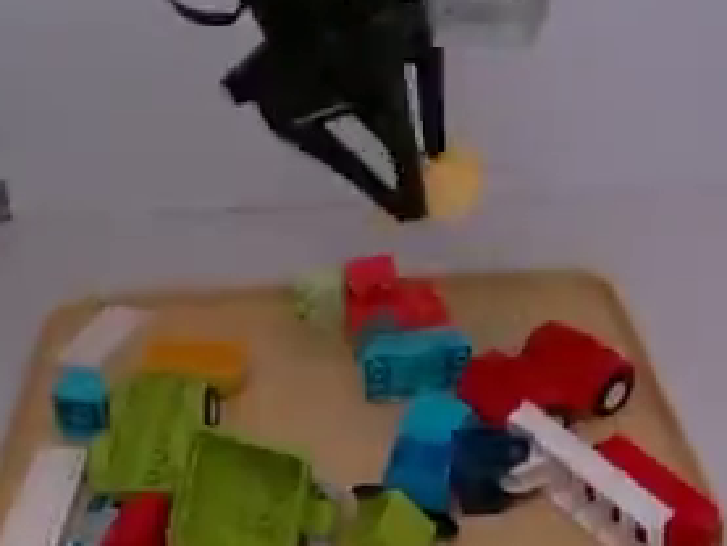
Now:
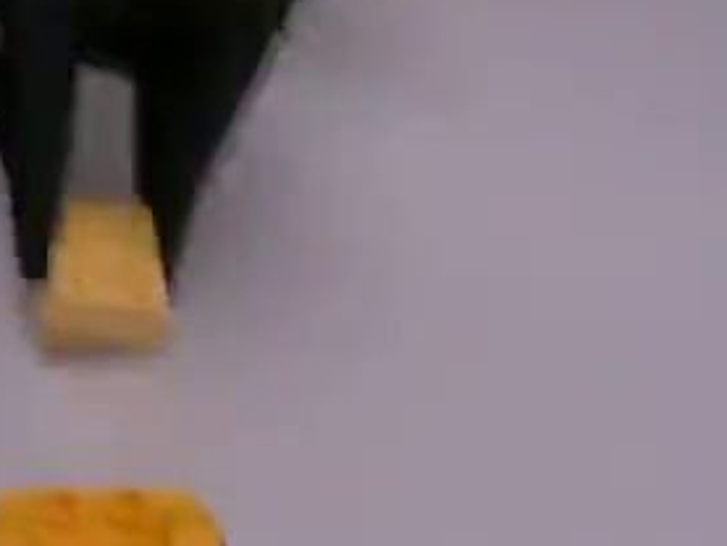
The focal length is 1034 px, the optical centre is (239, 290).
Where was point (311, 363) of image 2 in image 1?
out of view
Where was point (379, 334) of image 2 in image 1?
out of view
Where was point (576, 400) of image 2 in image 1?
out of view
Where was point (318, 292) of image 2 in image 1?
out of view
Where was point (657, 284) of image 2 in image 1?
out of view
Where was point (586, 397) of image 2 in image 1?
out of view
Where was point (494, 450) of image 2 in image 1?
out of view
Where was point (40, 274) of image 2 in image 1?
out of view
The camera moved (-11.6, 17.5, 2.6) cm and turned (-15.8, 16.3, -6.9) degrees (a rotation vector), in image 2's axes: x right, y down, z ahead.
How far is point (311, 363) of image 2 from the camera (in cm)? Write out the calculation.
In image 1: out of view, so can't triangulate
Estimated depth ~ 31.7 cm
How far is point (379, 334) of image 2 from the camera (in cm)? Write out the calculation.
In image 1: out of view, so can't triangulate
Estimated depth ~ 32.9 cm
